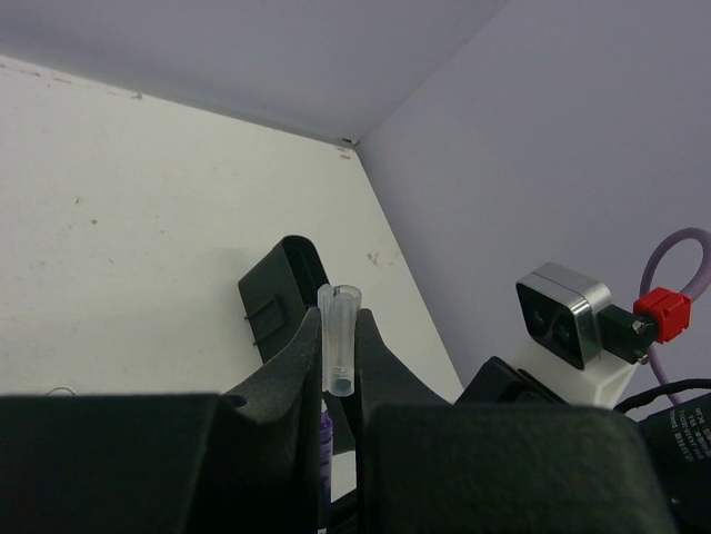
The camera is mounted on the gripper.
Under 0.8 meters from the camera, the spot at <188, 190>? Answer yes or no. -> Yes
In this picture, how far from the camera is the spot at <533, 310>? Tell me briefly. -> Depth: 0.221 meters.
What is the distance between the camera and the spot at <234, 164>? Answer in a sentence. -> It's roughly 0.639 meters from the lens.
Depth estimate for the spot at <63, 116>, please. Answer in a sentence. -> The camera is 0.480 meters from the spot at <63, 116>.
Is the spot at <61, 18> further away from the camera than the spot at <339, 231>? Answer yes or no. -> No
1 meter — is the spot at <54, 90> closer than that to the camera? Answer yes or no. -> Yes
